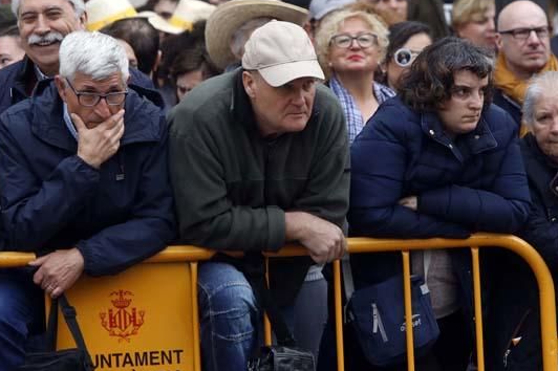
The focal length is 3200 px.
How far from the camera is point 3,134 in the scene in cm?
1195

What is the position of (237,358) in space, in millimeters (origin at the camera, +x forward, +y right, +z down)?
(11850, -153, 642)

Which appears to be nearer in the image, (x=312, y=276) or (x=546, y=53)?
(x=312, y=276)

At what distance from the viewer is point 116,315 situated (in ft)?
39.5

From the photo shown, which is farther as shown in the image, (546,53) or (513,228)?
(546,53)

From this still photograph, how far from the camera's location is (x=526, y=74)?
639 inches

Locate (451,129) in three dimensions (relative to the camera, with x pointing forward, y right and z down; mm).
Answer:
(12556, 676, -220)

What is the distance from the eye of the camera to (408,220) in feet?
40.3

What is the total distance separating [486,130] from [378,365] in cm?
102

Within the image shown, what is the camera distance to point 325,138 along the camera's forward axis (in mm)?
12130

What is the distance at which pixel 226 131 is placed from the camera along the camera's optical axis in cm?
1199

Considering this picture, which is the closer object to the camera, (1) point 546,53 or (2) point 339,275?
(2) point 339,275

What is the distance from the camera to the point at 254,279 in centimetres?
1203

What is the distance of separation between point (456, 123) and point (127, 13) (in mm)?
5179

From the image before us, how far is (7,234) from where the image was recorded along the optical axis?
1185 centimetres

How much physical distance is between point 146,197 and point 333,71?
3.05 metres

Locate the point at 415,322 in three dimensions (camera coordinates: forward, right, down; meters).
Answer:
(12.43, 0.53, 0.53)

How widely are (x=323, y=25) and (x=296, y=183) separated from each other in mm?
2849

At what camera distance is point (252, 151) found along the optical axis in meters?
12.0

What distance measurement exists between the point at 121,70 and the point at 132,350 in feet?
3.60

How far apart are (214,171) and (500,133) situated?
133 cm
